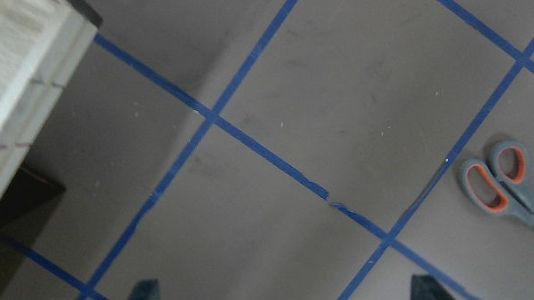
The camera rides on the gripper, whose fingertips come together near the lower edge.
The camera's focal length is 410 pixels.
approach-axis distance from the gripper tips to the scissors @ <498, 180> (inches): 11.2
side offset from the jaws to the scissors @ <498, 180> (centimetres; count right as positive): 25.2
